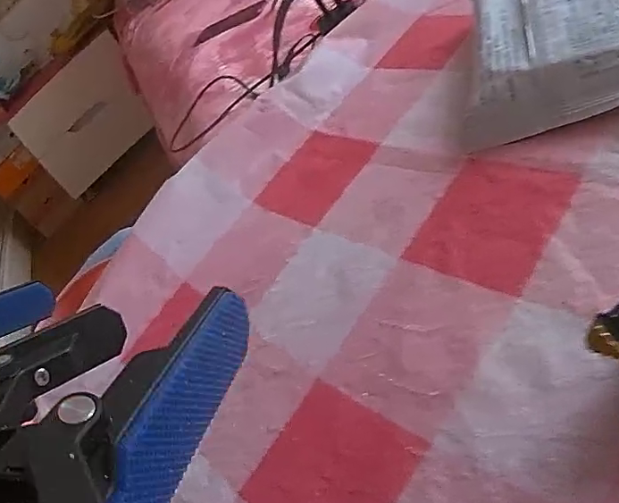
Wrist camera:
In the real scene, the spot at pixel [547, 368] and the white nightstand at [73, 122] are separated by 1961 millimeters, point to point.
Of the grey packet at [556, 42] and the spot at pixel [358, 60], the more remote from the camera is the spot at pixel [358, 60].
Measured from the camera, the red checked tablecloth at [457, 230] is 210 millimeters away.
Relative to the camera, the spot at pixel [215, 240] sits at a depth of 297 millimeters.
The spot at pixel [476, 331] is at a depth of 179 millimeters.
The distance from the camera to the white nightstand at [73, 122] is 1820 millimeters.
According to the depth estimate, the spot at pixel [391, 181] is 251 millimeters from the camera.
